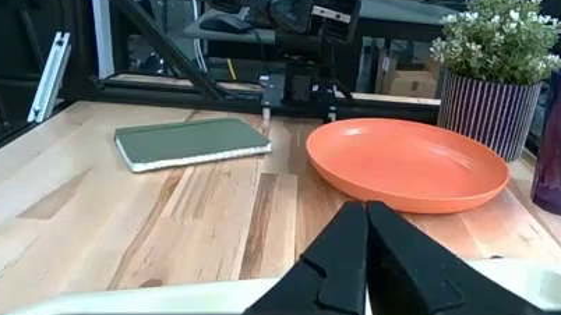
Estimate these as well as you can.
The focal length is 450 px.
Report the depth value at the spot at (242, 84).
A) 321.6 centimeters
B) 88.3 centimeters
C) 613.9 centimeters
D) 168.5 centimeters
B
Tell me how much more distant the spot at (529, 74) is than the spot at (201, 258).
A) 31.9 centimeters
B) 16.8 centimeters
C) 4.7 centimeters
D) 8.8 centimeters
B
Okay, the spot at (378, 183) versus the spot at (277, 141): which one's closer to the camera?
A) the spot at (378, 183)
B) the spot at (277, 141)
A
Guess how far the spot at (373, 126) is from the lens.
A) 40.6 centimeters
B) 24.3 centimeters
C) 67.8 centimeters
C
